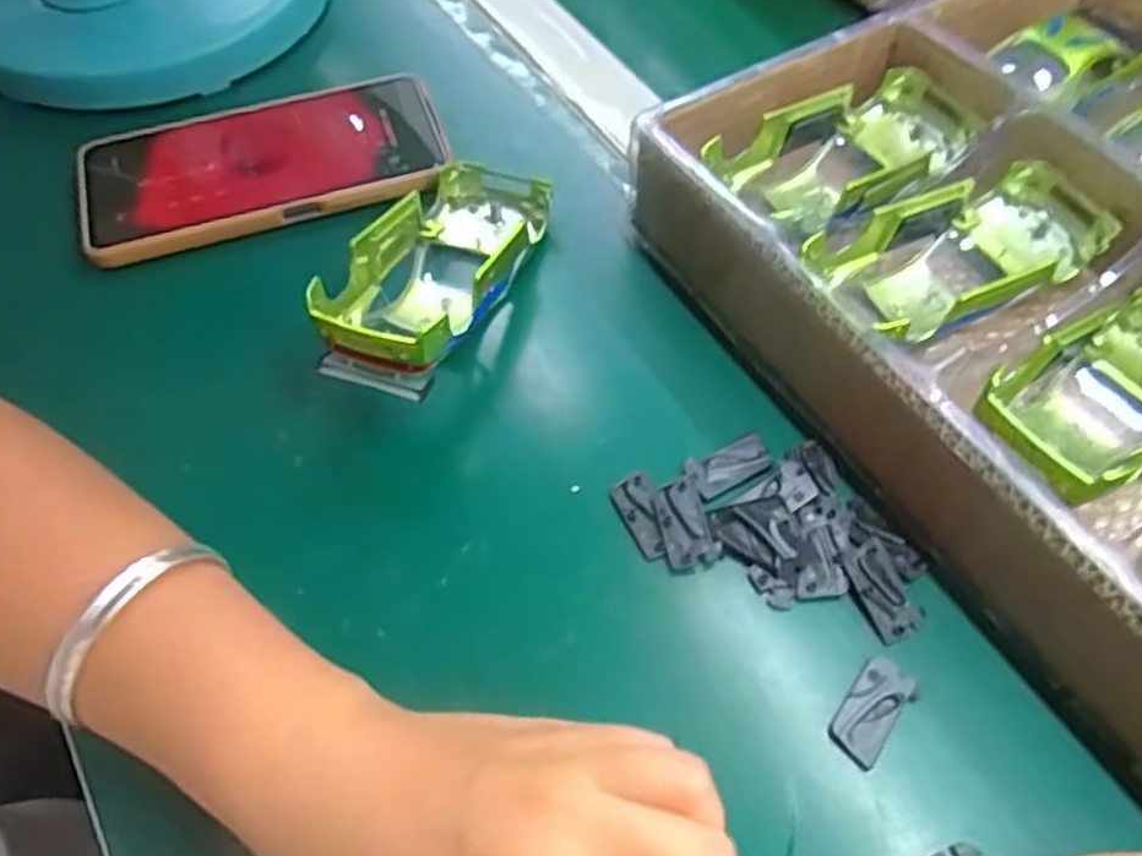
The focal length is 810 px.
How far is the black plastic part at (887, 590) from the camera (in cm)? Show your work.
Opposite edges: (847, 544), (897, 641)
True size parallel to the image plane: about 3.8 cm
Size in pixels = sqrt((897 - 847)^2 + (641 - 544)^2) = 109 px
Depth = focal length * true size / size in pixels = 810 * 3.8 / 109 = 28.2 cm
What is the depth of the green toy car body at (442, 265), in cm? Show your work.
Opposite edges: (505, 173), (333, 378)
True size parallel to the image plane: about 11.0 cm
Size in pixels = sqrt((505 - 333)^2 + (378 - 173)^2) = 268 px
Depth = focal length * true size / size in pixels = 810 * 11.0 / 268 = 33.2 cm
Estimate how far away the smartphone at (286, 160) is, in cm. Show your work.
Opposite edges: (76, 212), (439, 124)
True size parallel to the image plane: about 17.4 cm
Size in pixels = sqrt((439 - 76)^2 + (212 - 124)^2) = 374 px
Depth = focal length * true size / size in pixels = 810 * 17.4 / 374 = 37.7 cm
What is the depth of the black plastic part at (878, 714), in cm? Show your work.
Opposite edges: (897, 666), (845, 754)
True size parallel to the image plane: about 3.3 cm
Size in pixels = sqrt((897 - 845)^2 + (754 - 666)^2) = 102 px
Depth = focal length * true size / size in pixels = 810 * 3.3 / 102 = 26.2 cm
